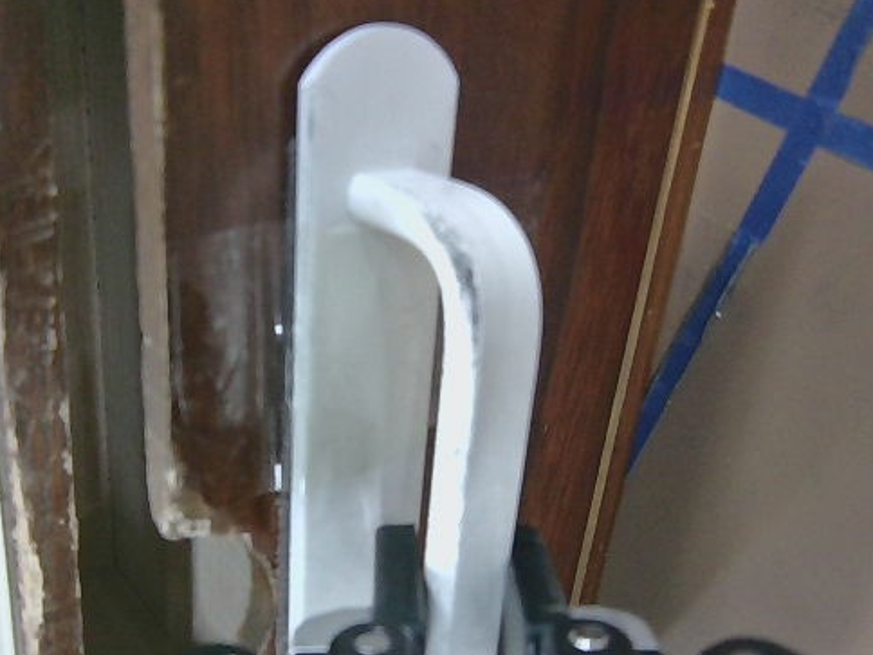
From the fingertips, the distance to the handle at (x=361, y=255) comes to 6.5 cm.
